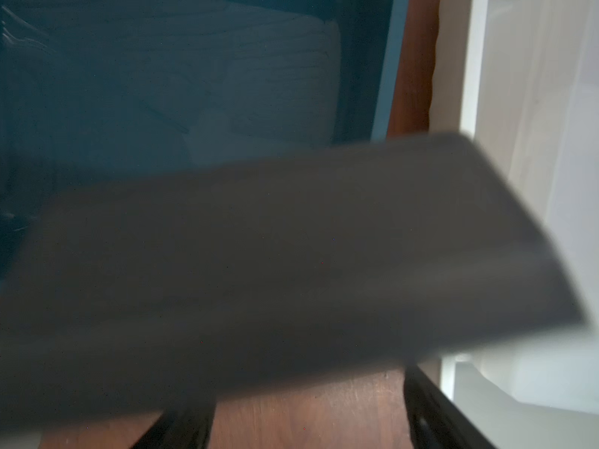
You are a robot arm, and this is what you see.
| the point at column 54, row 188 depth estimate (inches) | 7.6 |
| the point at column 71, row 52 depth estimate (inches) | 7.5 |
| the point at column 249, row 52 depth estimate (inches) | 7.4 |
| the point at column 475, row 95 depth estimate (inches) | 4.7 |
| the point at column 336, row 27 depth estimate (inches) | 7.1 |
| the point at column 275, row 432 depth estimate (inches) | 8.4 |
